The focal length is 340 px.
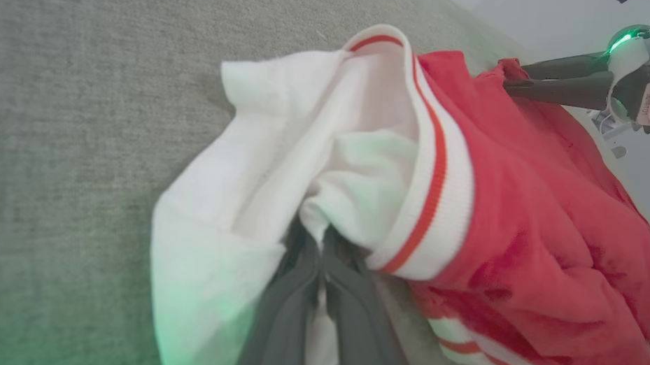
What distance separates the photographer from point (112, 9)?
0.101m

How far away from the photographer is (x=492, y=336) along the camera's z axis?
131mm

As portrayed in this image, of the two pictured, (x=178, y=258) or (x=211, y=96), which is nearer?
(x=178, y=258)

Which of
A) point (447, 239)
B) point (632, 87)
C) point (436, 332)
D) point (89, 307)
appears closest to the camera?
point (89, 307)

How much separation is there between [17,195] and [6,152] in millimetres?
11

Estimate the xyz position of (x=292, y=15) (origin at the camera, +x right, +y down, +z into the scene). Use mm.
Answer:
(-14, -74, 148)

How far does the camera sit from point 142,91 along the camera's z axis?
0.094m

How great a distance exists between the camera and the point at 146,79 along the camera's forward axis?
0.096 meters

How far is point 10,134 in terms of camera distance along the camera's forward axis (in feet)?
0.242

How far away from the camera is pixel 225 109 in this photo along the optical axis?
0.106 metres

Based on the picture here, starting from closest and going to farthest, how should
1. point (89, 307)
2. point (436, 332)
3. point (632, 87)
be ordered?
1. point (89, 307)
2. point (436, 332)
3. point (632, 87)

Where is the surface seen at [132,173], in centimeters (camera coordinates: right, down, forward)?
(-4.8, -0.2, 8.4)

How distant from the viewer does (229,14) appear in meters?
0.126

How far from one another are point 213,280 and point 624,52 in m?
0.311

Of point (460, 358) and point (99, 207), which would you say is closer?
point (99, 207)

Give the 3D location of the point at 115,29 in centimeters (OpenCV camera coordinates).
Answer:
(-6.2, -4.6, 9.9)

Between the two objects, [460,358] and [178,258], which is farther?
[460,358]

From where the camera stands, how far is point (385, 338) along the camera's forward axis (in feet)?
0.207

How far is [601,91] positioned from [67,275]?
327 mm

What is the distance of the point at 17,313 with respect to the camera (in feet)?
0.210

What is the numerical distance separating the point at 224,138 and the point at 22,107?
0.155 feet

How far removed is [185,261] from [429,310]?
0.083 metres
